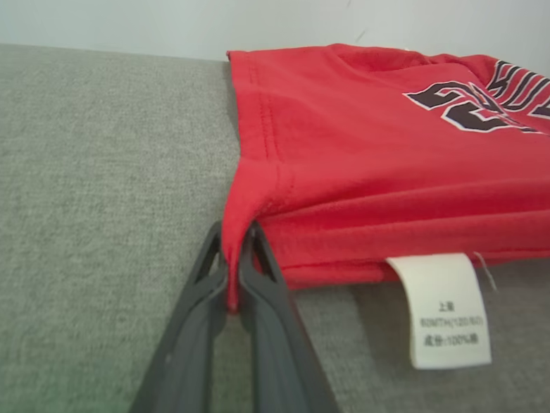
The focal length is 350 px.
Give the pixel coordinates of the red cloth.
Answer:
(377,144)

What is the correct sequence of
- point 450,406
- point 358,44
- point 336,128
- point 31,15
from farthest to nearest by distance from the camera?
point 358,44
point 31,15
point 336,128
point 450,406

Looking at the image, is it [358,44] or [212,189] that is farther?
[358,44]

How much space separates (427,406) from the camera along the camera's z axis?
0.103m

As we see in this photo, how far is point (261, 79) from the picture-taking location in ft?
0.760

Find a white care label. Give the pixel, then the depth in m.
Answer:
[444,311], 0.102 m

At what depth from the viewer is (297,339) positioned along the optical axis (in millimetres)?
67

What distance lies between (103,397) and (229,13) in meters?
0.426

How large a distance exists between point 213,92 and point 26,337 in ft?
0.543

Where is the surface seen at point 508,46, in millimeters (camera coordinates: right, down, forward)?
(343, -236, 538)

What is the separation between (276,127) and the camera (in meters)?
0.181

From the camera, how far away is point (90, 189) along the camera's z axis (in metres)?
0.125

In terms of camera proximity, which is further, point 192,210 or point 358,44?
point 358,44

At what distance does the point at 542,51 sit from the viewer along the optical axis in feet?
1.830

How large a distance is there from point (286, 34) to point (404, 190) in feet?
1.184

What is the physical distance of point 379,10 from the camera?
45.2 cm

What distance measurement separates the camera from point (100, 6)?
1.172 ft

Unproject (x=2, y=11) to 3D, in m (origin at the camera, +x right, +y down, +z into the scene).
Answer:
(-0.300, -0.217, 0.331)

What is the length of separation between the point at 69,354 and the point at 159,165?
0.270 feet
